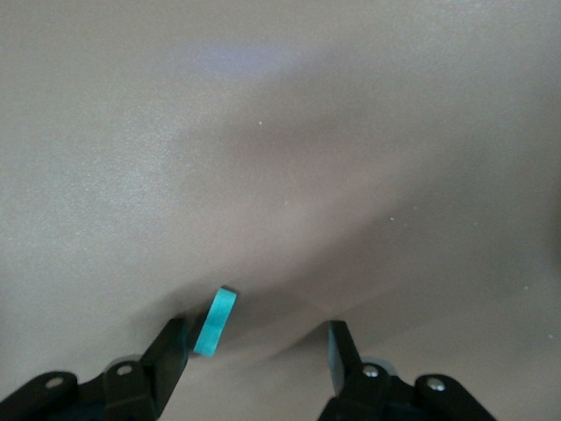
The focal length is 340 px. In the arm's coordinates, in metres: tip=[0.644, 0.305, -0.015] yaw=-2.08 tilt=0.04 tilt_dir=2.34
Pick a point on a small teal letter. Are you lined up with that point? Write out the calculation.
Small teal letter: pixel (216, 323)
Where the gripper would land: (260, 335)
Offset right in the picture ≈ -0.016 m
Offset up in the picture ≈ 0.017 m
Picture right, in the arm's axes = (cos(yaw), sin(yaw)) = (cos(-2.08), sin(-2.08)) = (-0.487, -0.873)
Picture up, in the arm's axes = (-sin(yaw), cos(yaw)) = (0.873, -0.487)
Move = offset right * picture right + offset up * picture up = -0.016 * (-0.487, -0.873) + 0.017 * (0.873, -0.487) = (0.023, 0.006) m
Goal = tip + move = (0.644, 0.305) + (0.023, 0.006) = (0.667, 0.311) m
Distance to move = sqrt(0.023^2 + 0.006^2) = 0.024 m
Lined up (within 0.02 m)? 0.024 >= 0.02, so no
